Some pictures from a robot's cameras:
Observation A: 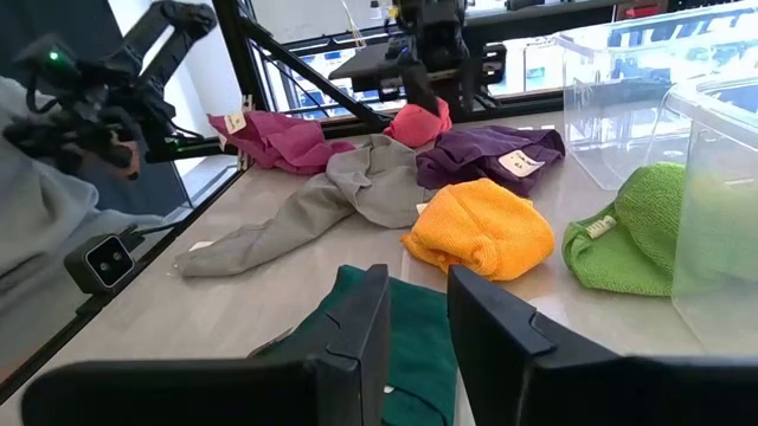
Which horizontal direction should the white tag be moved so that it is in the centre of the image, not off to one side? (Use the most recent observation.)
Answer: left
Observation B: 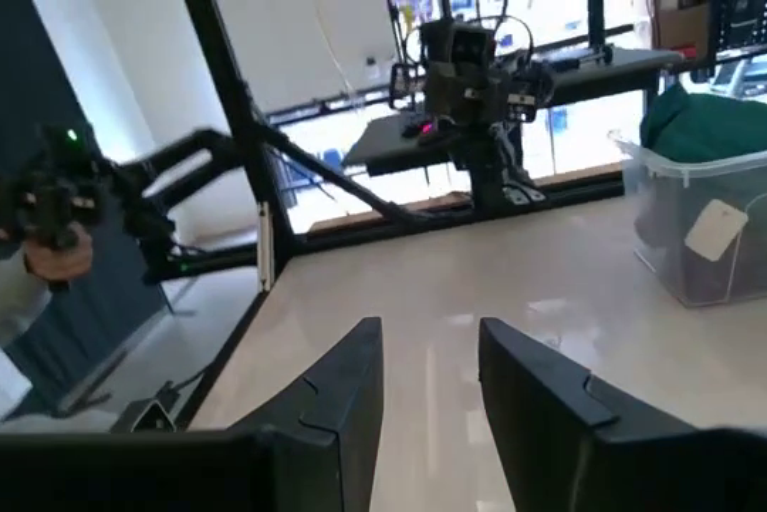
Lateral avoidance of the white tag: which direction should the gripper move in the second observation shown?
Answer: left
